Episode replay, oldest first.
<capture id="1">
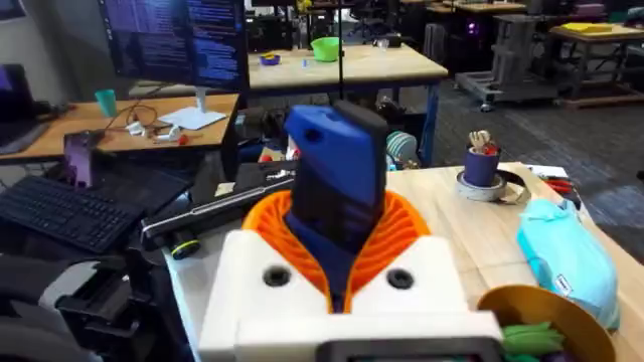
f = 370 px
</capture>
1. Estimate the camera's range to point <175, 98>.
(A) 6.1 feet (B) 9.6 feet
(A) 6.1 feet
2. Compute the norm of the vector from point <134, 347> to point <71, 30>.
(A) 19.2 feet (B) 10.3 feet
(B) 10.3 feet
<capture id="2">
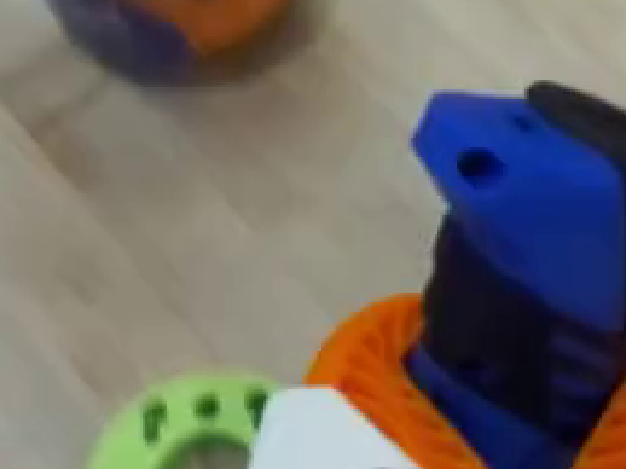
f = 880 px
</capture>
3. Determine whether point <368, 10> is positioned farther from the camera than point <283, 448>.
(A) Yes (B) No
(A) Yes
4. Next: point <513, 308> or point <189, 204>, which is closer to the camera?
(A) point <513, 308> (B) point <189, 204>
(A) point <513, 308>
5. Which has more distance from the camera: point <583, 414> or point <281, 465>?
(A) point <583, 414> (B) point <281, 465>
(A) point <583, 414>
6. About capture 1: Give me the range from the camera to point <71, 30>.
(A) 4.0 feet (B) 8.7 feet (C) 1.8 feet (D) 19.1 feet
(B) 8.7 feet
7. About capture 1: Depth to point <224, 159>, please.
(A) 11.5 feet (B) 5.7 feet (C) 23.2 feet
(B) 5.7 feet
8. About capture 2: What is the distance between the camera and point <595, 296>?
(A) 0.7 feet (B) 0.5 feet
(B) 0.5 feet
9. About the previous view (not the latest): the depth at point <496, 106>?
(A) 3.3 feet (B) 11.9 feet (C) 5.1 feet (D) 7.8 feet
(B) 11.9 feet
